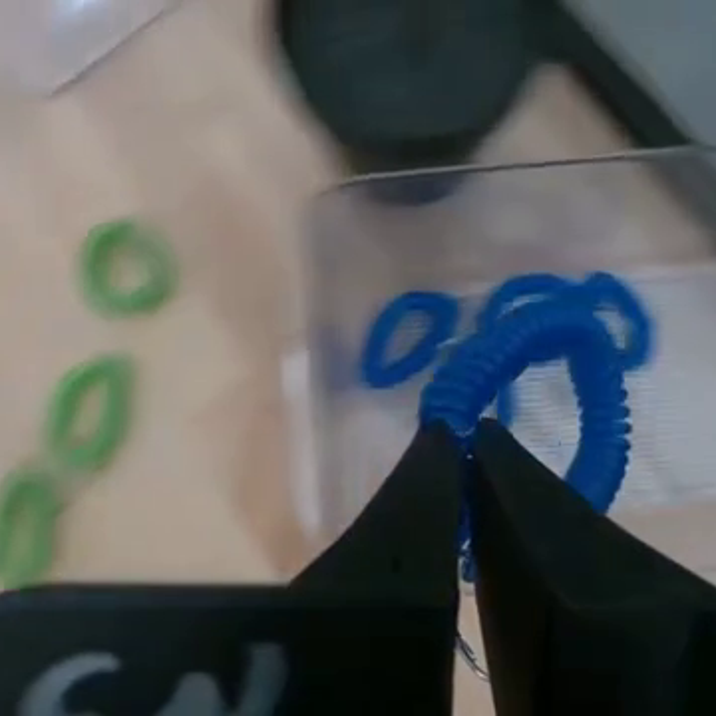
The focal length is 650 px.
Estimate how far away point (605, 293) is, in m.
0.332
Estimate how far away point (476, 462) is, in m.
0.089
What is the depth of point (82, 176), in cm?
36.4
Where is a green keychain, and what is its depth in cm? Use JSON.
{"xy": [108, 374], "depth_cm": 33.6}
